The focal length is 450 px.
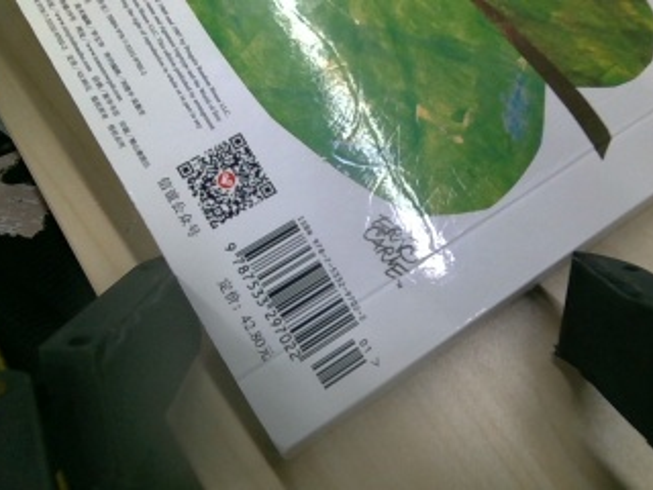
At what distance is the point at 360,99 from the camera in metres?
0.091

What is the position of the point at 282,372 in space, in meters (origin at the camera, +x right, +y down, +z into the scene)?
(-0.009, 0.025, 0.089)

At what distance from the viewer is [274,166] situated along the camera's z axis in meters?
0.094

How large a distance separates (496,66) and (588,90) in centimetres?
2.2

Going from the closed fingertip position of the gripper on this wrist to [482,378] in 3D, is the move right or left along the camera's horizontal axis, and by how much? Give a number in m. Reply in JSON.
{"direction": "right", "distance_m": 0.023}

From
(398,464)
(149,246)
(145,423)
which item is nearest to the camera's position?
(145,423)

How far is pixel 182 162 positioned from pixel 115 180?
0.142 feet

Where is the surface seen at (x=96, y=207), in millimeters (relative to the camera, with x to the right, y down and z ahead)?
(-63, -10, 124)

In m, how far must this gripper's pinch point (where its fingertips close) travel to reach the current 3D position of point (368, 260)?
0.021

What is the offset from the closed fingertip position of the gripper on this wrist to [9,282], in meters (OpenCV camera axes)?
(-0.140, 0.009, 0.070)

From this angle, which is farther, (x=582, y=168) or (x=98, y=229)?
(x=98, y=229)

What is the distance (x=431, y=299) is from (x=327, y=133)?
0.135ft

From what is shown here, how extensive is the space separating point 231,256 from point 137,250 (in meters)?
0.040

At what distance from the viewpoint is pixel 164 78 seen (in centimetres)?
9.7

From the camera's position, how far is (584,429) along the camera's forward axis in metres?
0.092

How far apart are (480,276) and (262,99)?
60 millimetres

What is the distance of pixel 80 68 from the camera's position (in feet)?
0.321

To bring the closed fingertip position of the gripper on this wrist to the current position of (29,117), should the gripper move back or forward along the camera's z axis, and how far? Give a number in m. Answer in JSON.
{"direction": "forward", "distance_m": 0.029}

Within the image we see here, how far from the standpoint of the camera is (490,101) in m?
0.096

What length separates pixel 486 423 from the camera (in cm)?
9.4

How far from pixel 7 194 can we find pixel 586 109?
246 mm

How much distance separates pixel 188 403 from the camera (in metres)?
0.102

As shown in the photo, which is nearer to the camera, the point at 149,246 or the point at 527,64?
the point at 527,64

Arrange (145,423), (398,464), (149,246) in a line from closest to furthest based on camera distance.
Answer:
(145,423) → (398,464) → (149,246)

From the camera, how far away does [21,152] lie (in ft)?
0.443

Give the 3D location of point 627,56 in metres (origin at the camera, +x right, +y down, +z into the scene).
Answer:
(0.070, -0.044, 0.100)
